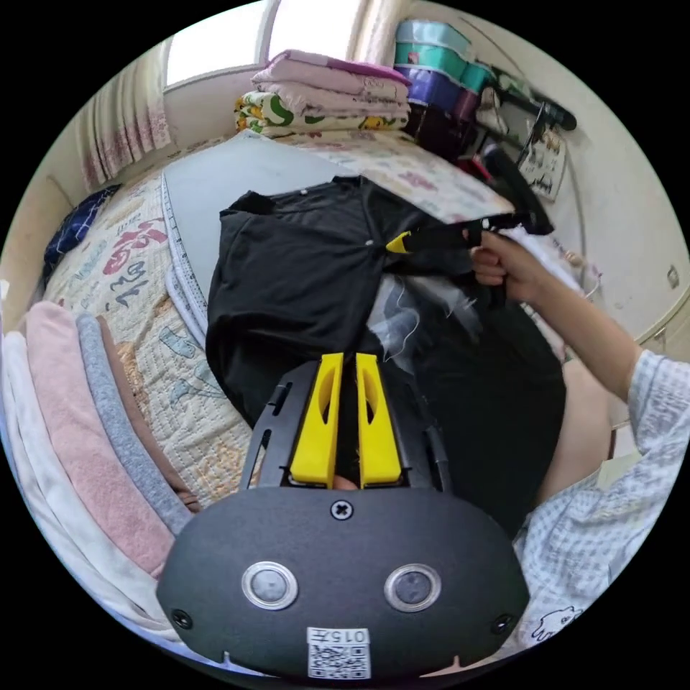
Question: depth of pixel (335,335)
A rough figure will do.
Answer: approx. 22 cm

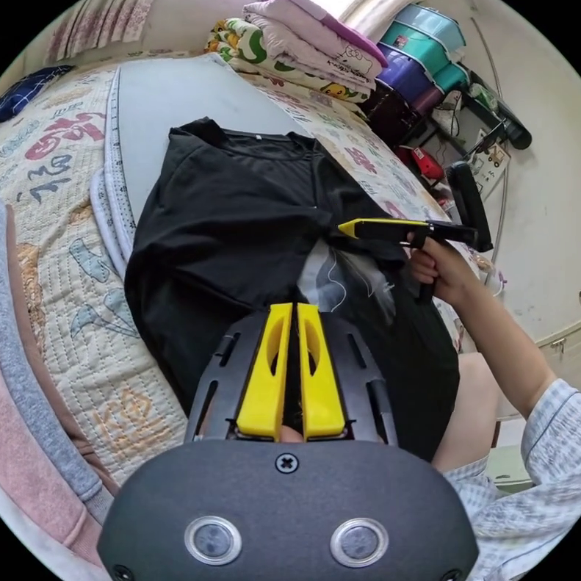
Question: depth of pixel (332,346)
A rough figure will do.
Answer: approx. 9 cm

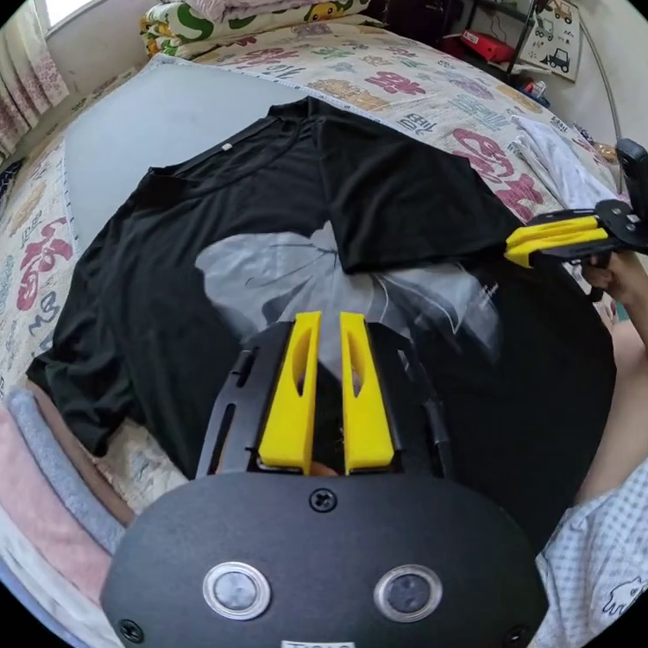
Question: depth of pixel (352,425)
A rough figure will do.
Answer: approx. 7 cm

